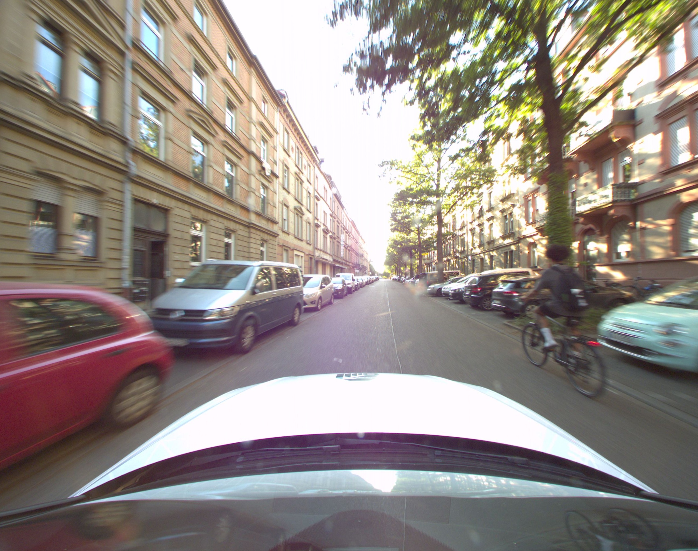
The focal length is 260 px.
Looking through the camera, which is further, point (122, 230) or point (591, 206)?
point (591, 206)

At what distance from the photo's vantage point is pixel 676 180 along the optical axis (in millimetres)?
10338

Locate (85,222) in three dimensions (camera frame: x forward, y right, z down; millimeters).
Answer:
(7888, -8109, -1533)

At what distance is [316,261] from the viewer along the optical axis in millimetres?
33202

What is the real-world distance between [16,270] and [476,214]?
36537 mm

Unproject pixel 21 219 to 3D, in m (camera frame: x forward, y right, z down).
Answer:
(5.89, -7.50, -1.21)

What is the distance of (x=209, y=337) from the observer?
468cm

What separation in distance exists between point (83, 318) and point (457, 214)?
26860mm

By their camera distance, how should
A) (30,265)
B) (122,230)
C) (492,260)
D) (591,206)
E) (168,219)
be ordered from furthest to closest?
1. (492,260)
2. (591,206)
3. (168,219)
4. (122,230)
5. (30,265)

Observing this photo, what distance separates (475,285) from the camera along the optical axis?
1158cm

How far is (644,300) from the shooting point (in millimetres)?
4855

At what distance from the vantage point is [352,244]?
225ft

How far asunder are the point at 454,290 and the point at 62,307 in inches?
572

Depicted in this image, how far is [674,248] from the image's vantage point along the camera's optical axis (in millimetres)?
10530

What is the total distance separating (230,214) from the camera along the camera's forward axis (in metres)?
14.0

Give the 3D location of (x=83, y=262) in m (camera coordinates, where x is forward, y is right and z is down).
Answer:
(7.13, -7.38, -0.32)

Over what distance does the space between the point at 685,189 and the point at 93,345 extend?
17.4 meters

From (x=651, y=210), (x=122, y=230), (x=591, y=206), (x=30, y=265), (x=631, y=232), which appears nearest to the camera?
(x=30, y=265)

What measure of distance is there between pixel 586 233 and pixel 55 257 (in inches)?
916

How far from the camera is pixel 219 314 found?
4.88 metres

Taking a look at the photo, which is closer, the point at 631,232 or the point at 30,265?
the point at 30,265

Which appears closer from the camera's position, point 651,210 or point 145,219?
point 145,219

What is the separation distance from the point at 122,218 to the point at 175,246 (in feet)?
7.89
